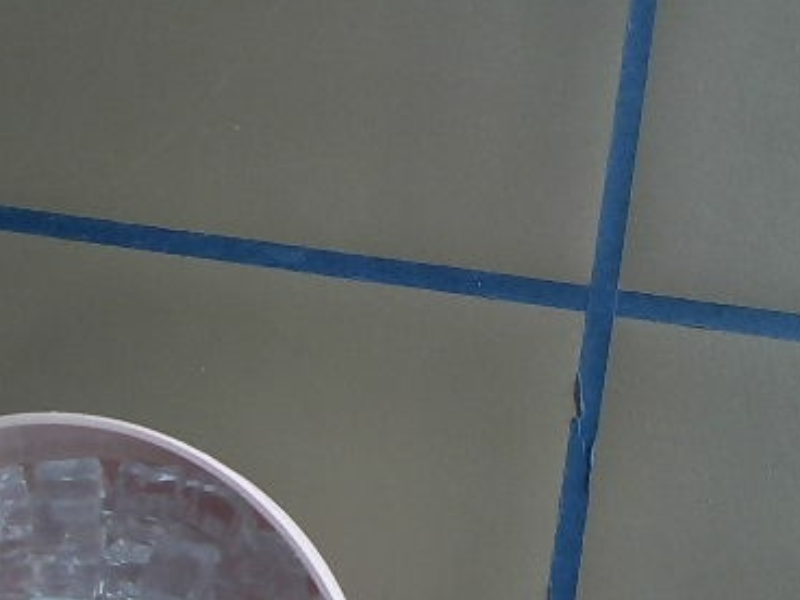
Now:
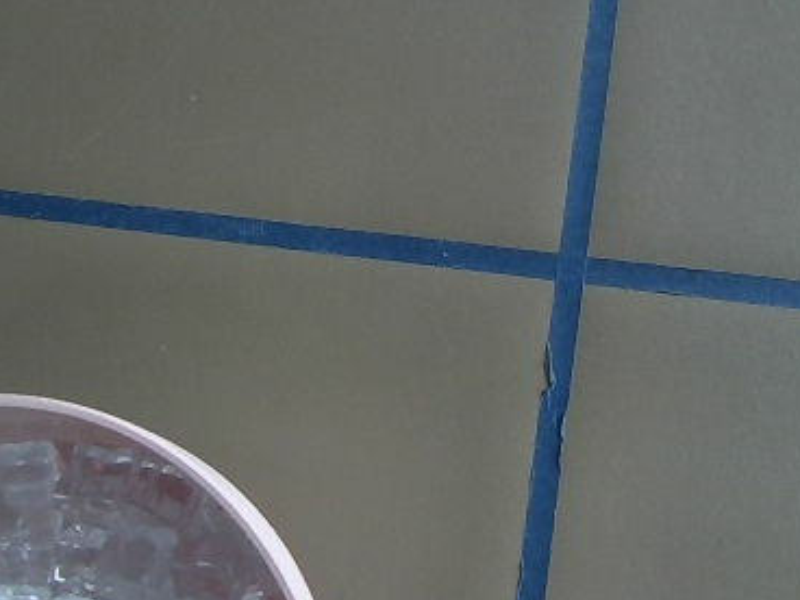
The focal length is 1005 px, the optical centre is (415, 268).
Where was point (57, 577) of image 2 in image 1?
[102, 591]
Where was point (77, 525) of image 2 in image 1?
[120, 540]
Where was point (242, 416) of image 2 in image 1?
[279, 437]
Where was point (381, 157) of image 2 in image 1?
[419, 189]
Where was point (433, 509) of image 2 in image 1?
[464, 532]
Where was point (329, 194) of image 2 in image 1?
[368, 223]
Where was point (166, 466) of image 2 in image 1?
[209, 484]
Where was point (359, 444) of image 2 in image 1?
[393, 467]
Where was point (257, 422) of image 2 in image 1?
[293, 444]
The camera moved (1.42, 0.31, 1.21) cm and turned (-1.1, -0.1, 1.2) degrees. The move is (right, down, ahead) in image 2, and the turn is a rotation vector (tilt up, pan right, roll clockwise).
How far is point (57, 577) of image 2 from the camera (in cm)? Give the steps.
Same point in image 1: (102, 591)
Lens distortion: small
Without the rotation = (102, 591) rotated by (1.1, 0.1, -1.2) degrees = (112, 576)
Disparity in x = 112 − 57 = 55 px
Pixels from centre = 112 − 415 = -303 px
Depth = (focal length × move right − pixels from centre × move ahead) / disparity = (1005 × 1.42 − (-303) × 1.21) / 55 = (1427.1 − (-366.63)) / 55 = 1793.73 / 55 = 32.6 cm
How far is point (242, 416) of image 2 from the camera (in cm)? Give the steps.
Same point in image 1: (279, 437)
Lens distortion: small
Without the rotation = (279, 437) rotated by (1.1, 0.1, -1.2) degrees = (285, 420)
Disparity in x = 285 − 242 = 43 px
Pixels from centre = 285 − 415 = -130 px
Depth = (focal length × move right − pixels from centre × move ahead) / disparity = (1005 × 1.42 − (-130) × 1.21) / 43 = (1427.1 − (-157.3)) / 43 = 1584.4 / 43 = 36.8 cm
